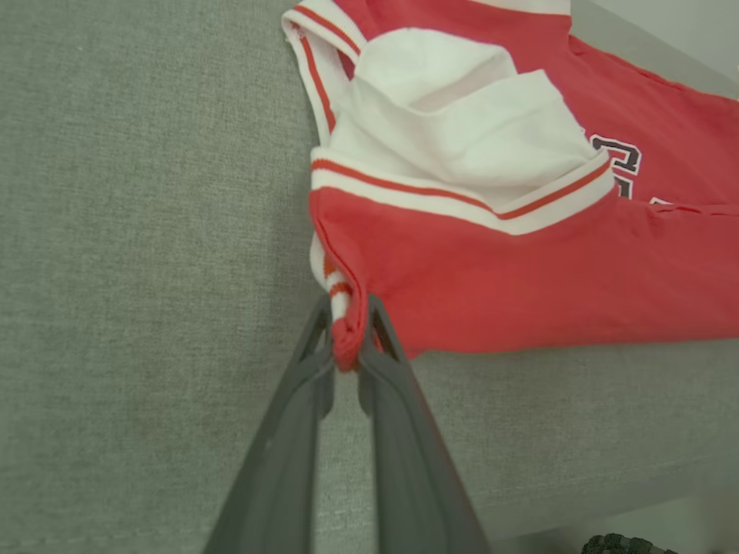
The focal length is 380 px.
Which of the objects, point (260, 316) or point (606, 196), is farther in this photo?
point (606, 196)

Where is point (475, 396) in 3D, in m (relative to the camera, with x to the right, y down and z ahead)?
(0.043, 0.049, 0.159)

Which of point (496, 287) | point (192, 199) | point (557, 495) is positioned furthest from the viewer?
point (557, 495)

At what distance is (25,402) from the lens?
0.318 feet

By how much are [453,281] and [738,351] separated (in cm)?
22.8

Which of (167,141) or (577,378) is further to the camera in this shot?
(577,378)

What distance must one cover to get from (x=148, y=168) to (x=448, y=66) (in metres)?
0.114

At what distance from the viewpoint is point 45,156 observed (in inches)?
4.29

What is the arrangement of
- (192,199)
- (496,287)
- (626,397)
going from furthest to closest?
1. (626,397)
2. (496,287)
3. (192,199)

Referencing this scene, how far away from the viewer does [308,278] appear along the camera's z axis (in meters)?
0.135

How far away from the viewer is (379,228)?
0.122m

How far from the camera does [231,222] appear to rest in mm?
128

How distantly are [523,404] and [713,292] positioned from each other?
0.449ft

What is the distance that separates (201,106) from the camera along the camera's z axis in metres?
0.134

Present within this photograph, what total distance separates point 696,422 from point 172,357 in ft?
0.891

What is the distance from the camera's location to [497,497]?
0.159 meters

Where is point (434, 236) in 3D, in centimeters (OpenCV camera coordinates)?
(2.2, -1.4, 13.0)

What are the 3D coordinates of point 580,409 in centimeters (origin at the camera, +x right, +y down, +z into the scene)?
(9.7, 6.2, 18.2)

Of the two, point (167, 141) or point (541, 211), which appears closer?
point (167, 141)

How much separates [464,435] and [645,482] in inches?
4.72

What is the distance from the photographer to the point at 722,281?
0.218 m

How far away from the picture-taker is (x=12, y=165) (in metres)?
0.105
